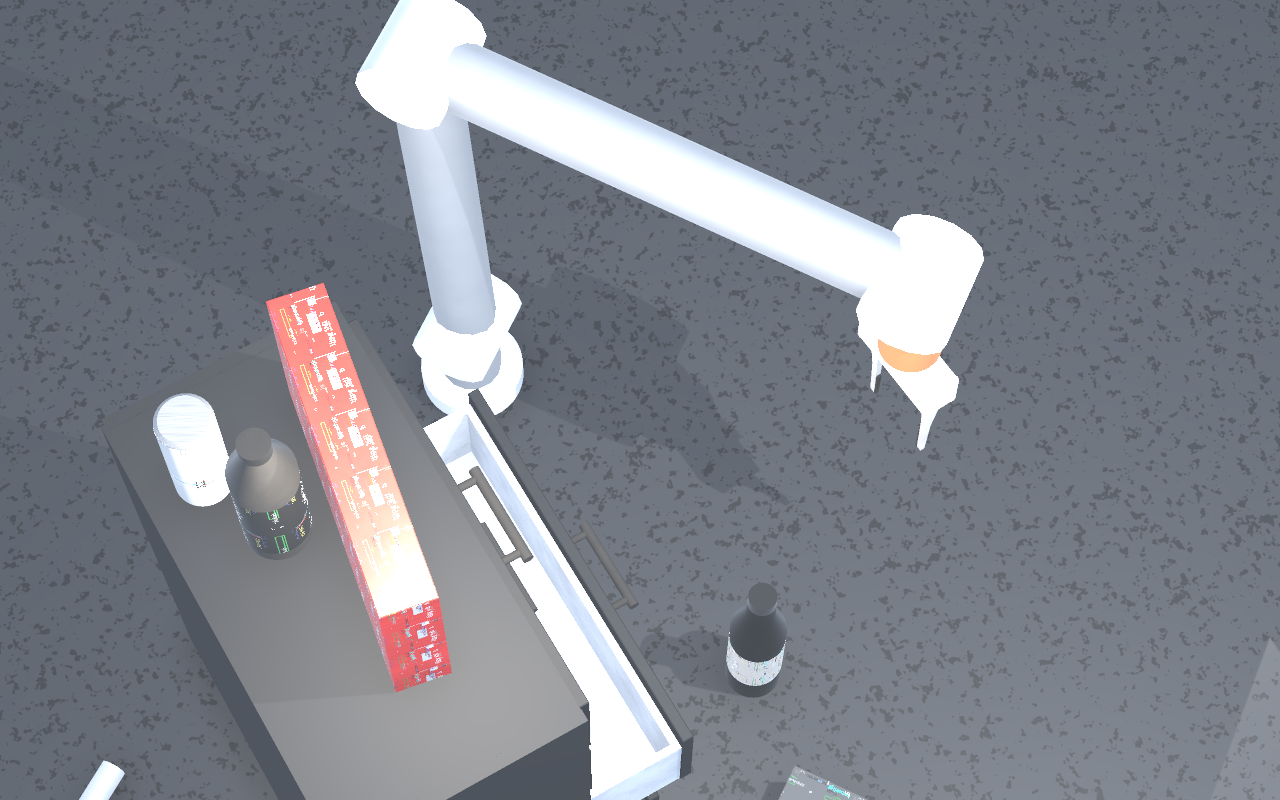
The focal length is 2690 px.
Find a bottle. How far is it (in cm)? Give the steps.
Position in the image: (756, 643)
Endpoints: (729, 636), (784, 644)
Apparent size = √((784 − 729)² + (644 − 636)²) = 56 px
True size ≈ 5.7 cm
Distance = focal length × true size ÷ apparent size = 2690 × 5.7 ÷ 56 = 273.8 cm
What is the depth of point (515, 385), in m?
3.046
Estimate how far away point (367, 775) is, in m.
2.303
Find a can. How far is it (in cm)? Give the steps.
Position in the image: (192, 448)
Endpoints: (165, 459), (222, 440)
Apparent size = √((222 − 165)² + (459 − 440)²) = 60 px
True size ≈ 5.1 cm
Distance = focal length × true size ÷ apparent size = 2690 × 5.1 ÷ 60 = 228.6 cm
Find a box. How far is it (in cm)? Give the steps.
Position in the image: (360, 488)
Endpoints: (292, 293), (429, 679)
Apparent size = √((429 − 292)² + (679 − 293)²) = 410 px
True size ≈ 35.3 cm
Distance = focal length × true size ÷ apparent size = 2690 × 35.3 ÷ 410 = 231.6 cm
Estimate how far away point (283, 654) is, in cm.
234.9
